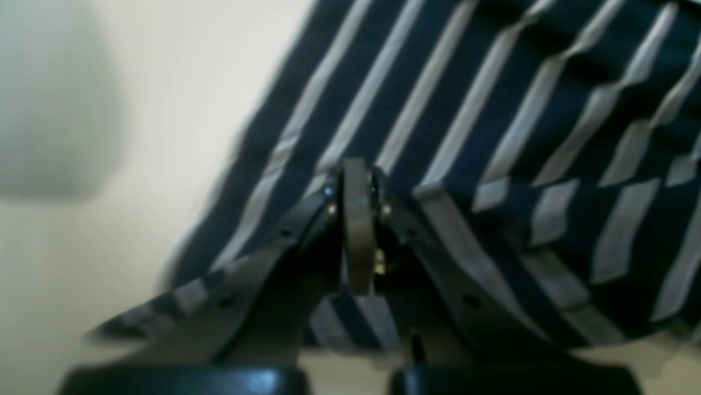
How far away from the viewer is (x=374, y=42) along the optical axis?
0.157 m

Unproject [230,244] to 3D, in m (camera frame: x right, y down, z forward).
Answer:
(-0.064, 0.025, 0.161)

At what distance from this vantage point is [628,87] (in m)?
0.135

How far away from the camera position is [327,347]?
0.148m

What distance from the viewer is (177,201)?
16.8 centimetres

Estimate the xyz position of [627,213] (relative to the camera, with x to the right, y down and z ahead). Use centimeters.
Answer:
(12.4, 0.7, 13.2)

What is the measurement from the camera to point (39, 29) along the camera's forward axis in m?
0.196

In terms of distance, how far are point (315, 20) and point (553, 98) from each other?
12.5 cm

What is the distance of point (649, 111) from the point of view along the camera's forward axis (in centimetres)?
13.5

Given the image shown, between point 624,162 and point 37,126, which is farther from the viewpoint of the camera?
point 37,126

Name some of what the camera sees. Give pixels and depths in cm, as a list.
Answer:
- table (157,109): 17.4 cm

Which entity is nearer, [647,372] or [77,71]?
[647,372]

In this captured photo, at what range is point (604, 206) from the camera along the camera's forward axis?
0.135 m

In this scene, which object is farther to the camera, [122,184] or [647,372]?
[122,184]

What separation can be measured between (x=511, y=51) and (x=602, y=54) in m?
0.040

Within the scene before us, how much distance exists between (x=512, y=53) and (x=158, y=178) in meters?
0.197

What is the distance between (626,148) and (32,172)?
332 millimetres

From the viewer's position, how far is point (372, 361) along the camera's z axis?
144 mm
